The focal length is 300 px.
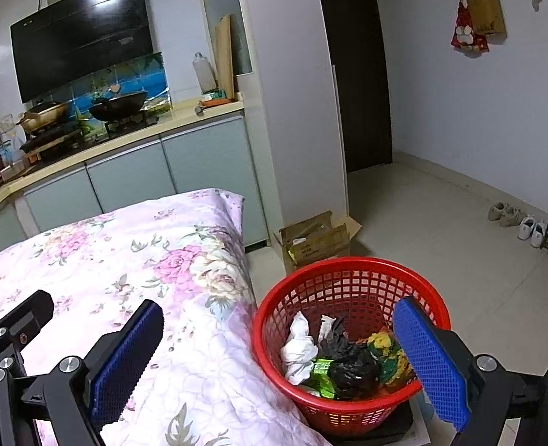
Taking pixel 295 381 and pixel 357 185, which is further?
pixel 357 185

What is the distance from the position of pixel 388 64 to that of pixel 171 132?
1818 millimetres

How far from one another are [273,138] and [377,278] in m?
0.833

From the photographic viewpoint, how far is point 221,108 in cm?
121.8

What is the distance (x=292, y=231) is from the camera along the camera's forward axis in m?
1.267

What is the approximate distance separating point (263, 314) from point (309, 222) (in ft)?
3.231

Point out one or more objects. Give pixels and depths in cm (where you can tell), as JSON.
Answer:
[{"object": "black bag", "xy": [352, 371], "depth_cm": 27.3}, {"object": "white tissue wad", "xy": [298, 347], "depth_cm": 32.1}, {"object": "cardboard box", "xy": [315, 237], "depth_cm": 115.2}, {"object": "red mesh basket", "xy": [406, 276]}]

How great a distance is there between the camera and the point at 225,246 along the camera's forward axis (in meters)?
0.430

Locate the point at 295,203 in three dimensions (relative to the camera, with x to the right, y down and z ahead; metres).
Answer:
(0.090, -0.082, 1.239)

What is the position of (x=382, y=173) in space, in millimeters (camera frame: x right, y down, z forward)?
(851, -392, 2229)

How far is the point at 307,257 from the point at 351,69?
1.569 m

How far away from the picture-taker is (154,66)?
4.848ft

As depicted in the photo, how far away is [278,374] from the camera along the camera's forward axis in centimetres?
24.1

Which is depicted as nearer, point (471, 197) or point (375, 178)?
point (471, 197)

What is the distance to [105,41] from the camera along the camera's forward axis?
121.2cm

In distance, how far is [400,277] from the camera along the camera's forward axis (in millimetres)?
333

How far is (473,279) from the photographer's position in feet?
3.574

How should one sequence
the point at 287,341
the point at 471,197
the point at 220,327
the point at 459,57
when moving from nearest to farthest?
the point at 220,327
the point at 287,341
the point at 459,57
the point at 471,197
